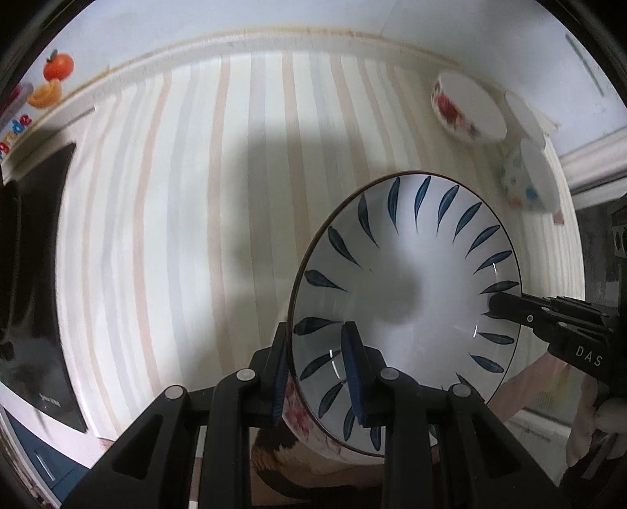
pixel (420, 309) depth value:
150 mm
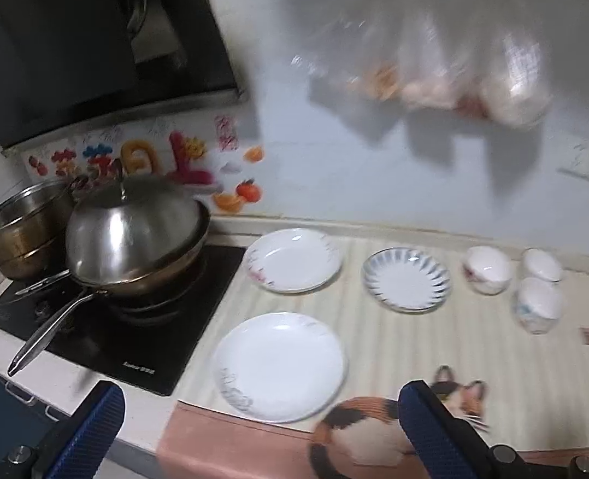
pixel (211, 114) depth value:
660 mm
